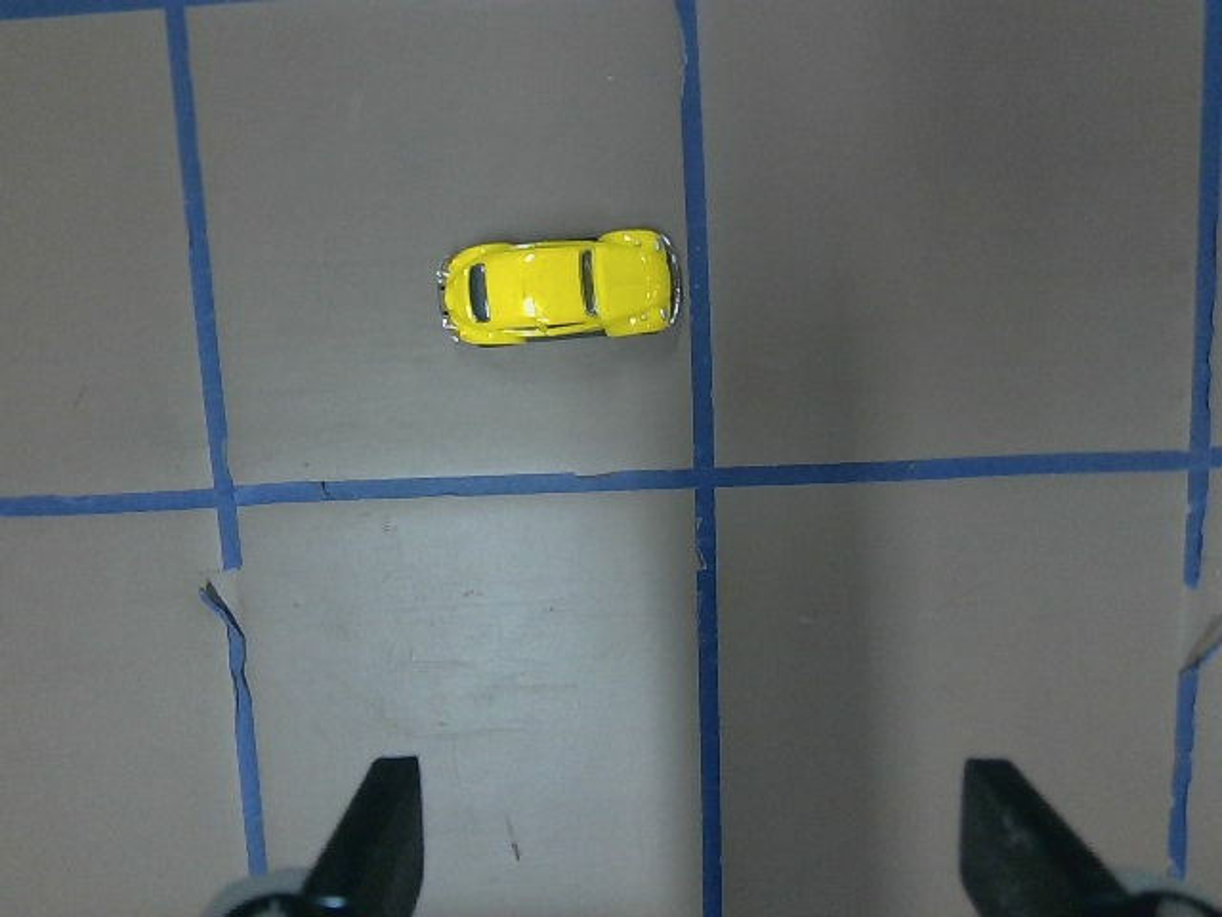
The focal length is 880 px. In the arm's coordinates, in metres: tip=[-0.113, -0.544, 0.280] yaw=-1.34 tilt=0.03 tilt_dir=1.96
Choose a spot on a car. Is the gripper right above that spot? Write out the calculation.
Car: pixel (613, 285)
Going straight down, the gripper lands at: (658, 512)
Error right in the picture ≈ -0.021 m
Error up in the picture ≈ 0.111 m
Picture right, in the arm's axes = (cos(yaw), sin(yaw)) = (cos(-1.34), sin(-1.34)) = (0.229, -0.973)
Picture up, in the arm's axes = (-sin(yaw), cos(yaw)) = (0.973, 0.229)
Move = error right × picture right + error up × picture up = -0.021 × (0.229, -0.973) + 0.111 × (0.973, 0.229) = (0.103, 0.046) m
New position = tip + move = (-0.113, -0.544) + (0.103, 0.046) = (-0.010, -0.498) m
Length of the move = √(0.103² + 0.046²) = 0.113 m
Lined up (within 0.02 m)? 0.113 ≥ 0.02, so no
